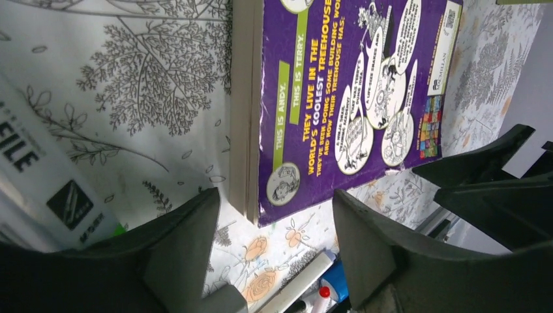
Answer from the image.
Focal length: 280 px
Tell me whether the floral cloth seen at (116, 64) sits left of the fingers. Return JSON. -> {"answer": true}
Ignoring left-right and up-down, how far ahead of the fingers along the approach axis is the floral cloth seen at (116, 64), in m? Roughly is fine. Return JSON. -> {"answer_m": 0.01}
